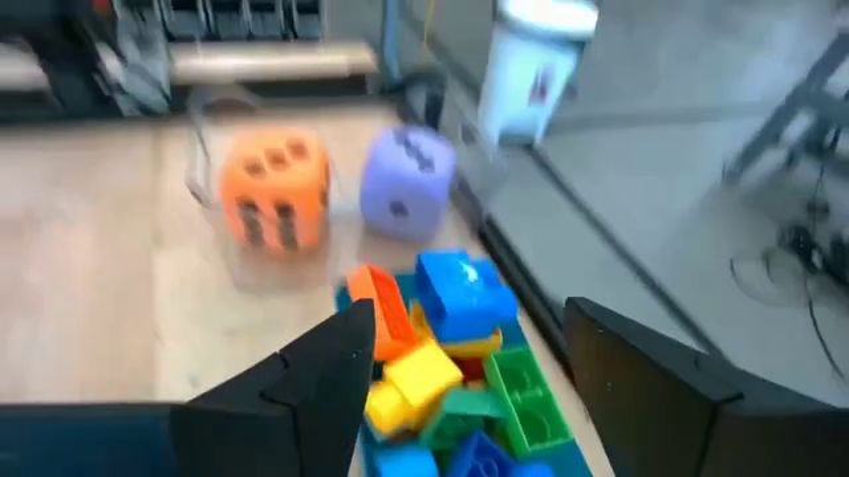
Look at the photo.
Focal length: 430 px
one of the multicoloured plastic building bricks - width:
5.9 centimeters.
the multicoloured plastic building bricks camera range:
27.7 centimeters.
